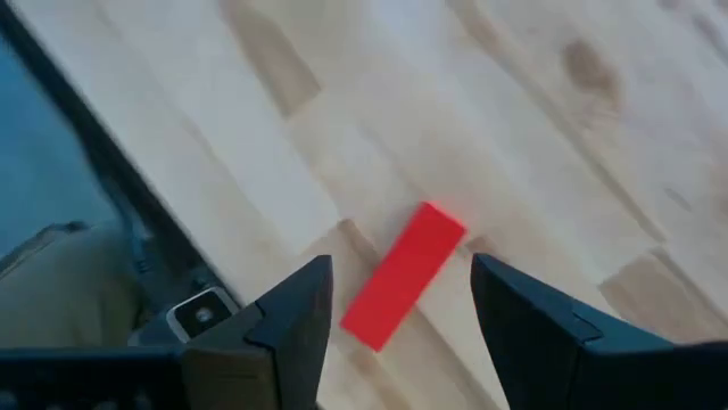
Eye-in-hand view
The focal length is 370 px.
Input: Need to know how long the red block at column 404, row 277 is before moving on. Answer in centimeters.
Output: About 9.1 centimeters
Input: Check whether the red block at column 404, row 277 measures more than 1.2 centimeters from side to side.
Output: Yes
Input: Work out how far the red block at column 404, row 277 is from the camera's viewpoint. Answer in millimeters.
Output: About 212 millimeters
